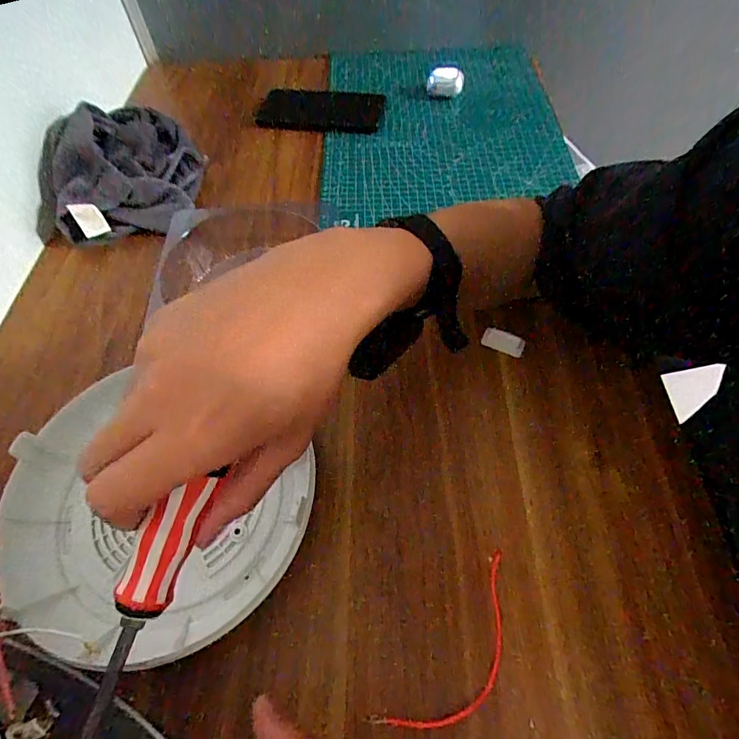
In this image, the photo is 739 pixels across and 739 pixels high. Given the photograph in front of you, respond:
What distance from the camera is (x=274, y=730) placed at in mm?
188

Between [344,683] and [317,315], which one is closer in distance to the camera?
[317,315]

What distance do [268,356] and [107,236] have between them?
40.4cm

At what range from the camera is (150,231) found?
1.542ft

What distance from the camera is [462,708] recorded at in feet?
0.830

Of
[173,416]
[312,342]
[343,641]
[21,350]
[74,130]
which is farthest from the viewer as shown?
[74,130]

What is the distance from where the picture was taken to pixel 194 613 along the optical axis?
0.277 meters

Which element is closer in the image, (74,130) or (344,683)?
(344,683)

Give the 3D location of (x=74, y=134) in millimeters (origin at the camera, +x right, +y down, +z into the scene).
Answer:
(-320, -255, 468)

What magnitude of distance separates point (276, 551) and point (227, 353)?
179 millimetres

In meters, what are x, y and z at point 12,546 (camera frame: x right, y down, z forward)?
(-0.235, 0.116, 0.285)

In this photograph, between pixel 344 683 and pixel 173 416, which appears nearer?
pixel 173 416

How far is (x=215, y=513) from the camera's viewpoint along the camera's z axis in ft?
0.656

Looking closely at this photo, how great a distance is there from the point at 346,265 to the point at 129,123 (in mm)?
498

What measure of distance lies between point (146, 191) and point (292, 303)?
401mm

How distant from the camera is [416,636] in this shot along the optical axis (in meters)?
0.276

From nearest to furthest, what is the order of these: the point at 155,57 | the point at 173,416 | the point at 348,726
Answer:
the point at 173,416 → the point at 348,726 → the point at 155,57

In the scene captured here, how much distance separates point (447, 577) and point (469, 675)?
0.055m

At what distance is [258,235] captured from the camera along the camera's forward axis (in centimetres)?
45.0

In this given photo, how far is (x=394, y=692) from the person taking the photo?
25.9 centimetres

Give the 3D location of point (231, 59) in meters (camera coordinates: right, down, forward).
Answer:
(-0.203, -0.457, 0.637)

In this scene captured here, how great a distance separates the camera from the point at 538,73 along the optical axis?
567mm

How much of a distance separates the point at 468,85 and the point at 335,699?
0.673 metres
